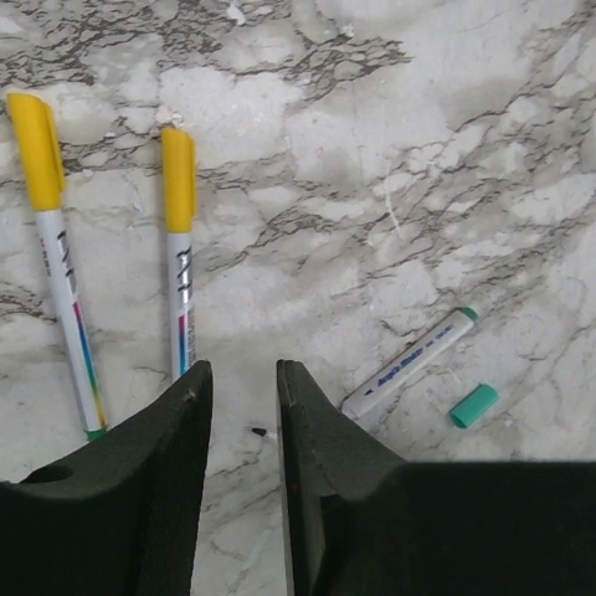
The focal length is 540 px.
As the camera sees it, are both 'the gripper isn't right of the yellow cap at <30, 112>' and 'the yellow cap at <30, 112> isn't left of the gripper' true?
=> No
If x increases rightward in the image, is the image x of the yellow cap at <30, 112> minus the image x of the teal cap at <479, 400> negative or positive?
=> Negative
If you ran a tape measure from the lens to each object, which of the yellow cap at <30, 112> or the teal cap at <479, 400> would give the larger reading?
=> The teal cap
